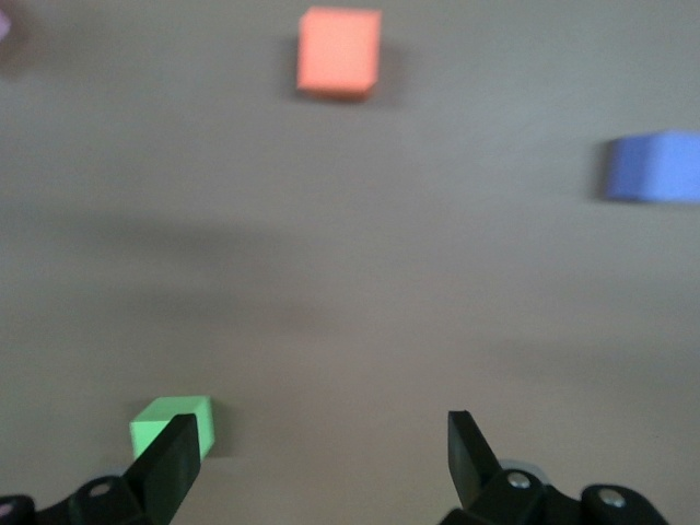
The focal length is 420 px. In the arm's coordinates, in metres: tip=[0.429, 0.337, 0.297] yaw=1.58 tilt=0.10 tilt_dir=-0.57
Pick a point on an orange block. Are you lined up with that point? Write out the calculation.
Orange block: at (339, 38)
Where the gripper would land: (354, 264)
Gap right in the picture ≈ -0.008 m
Gap up in the picture ≈ 0.209 m
Picture right, in the arm's axes = (cos(yaw), sin(yaw)) = (cos(1.58), sin(1.58)) = (-0.009, 1.000)
Picture up, in the arm's axes = (-sin(yaw), cos(yaw)) = (-1.000, -0.009)
Move = gap right × picture right + gap up × picture up = -0.008 × (-0.009, 1.000) + 0.209 × (-1.000, -0.009) = (-0.209, -0.010) m
Target = tip + move = (0.429, 0.337) + (-0.209, -0.010) = (0.220, 0.327) m
Distance to move = √((-0.209)² + (-0.010)²) = 0.209 m
Lined up (within 0.02 m)? 0.209 ≥ 0.02, so no
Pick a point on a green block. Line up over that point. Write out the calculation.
Green block: at (164, 409)
Where the gripper would land: (354, 264)
Gap right in the picture ≈ -0.202 m
Gap up in the picture ≈ -0.146 m
Picture right, in the arm's axes = (cos(yaw), sin(yaw)) = (cos(1.58), sin(1.58)) = (-0.009, 1.000)
Picture up, in the arm's axes = (-sin(yaw), cos(yaw)) = (-1.000, -0.009)
Move = gap right × picture right + gap up × picture up = -0.202 × (-0.009, 1.000) + (-0.146) × (-1.000, -0.009) = (0.148, -0.201) m
Target = tip + move = (0.429, 0.337) + (0.148, -0.201) = (0.577, 0.136) m
Distance to move = √(0.148² + (-0.201)²) = 0.250 m
Lined up already (within 0.02 m)? 0.250 ≥ 0.02, so no
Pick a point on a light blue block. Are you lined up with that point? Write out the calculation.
Light blue block: at (654, 168)
Where the gripper would land: (354, 264)
Gap right in the picture ≈ 0.274 m
Gap up in the picture ≈ 0.098 m
Picture right, in the arm's axes = (cos(yaw), sin(yaw)) = (cos(1.58), sin(1.58)) = (-0.009, 1.000)
Picture up, in the arm's axes = (-sin(yaw), cos(yaw)) = (-1.000, -0.009)
Move = gap right × picture right + gap up × picture up = 0.274 × (-0.009, 1.000) + 0.098 × (-1.000, -0.009) = (-0.100, 0.273) m
Target = tip + move = (0.429, 0.337) + (-0.100, 0.273) = (0.329, 0.610) m
Distance to move = √((-0.100)² + 0.273²) = 0.291 m
Lined up (within 0.02 m)? 0.291 ≥ 0.02, so no
